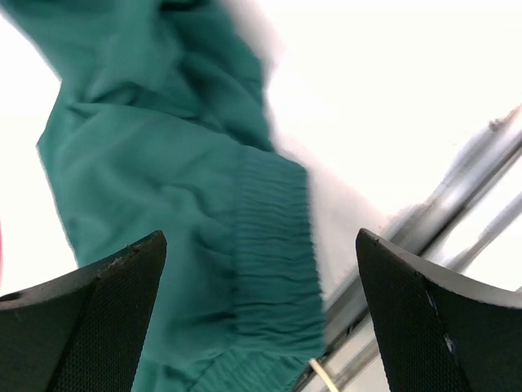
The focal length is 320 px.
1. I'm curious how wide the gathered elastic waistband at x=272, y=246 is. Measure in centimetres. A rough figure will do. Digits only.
5
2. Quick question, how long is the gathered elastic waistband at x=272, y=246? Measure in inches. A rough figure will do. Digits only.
5
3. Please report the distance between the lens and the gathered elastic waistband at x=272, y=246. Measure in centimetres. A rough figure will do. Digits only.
18
